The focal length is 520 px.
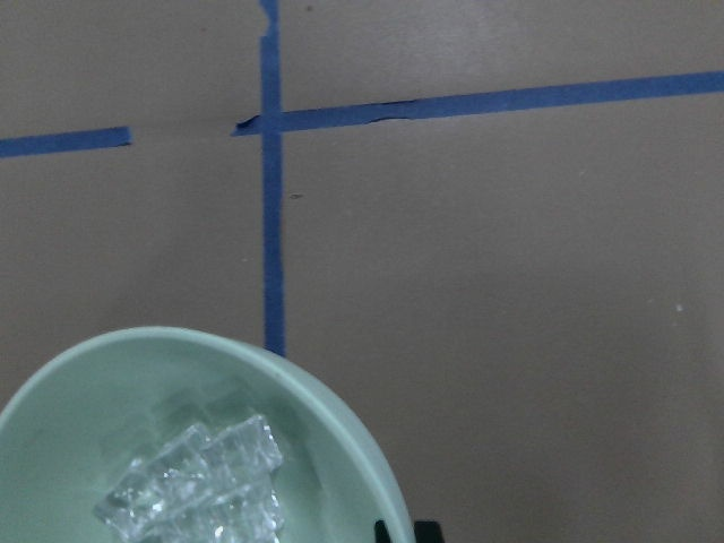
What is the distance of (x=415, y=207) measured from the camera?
0.245 metres

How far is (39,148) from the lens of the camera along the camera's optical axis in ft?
0.877

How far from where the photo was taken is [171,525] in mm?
192

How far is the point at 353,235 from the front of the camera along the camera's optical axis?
0.246 meters

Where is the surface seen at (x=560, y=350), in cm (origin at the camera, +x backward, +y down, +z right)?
(-23.3, 3.6, 8.8)

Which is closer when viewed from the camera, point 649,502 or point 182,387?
point 182,387

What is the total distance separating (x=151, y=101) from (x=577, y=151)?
0.686 ft

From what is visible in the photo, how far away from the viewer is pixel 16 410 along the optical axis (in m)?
0.181

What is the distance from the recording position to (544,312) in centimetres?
23.5

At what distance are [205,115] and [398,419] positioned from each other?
0.570 ft

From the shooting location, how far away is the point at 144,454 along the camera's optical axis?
19.6 centimetres

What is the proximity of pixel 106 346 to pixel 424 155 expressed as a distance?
0.157 metres

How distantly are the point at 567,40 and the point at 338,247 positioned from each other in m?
0.145

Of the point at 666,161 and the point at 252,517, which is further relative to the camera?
the point at 666,161

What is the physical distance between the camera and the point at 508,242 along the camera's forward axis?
0.239 metres

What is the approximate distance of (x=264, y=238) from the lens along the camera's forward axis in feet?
0.822

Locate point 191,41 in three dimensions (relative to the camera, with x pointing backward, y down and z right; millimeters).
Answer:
(-265, -116, -87)

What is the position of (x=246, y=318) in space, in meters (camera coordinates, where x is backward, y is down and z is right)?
(-0.247, 0.023, -0.055)

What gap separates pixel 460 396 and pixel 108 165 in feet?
0.676

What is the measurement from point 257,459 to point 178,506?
0.034 meters

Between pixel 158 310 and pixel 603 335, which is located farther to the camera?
pixel 158 310
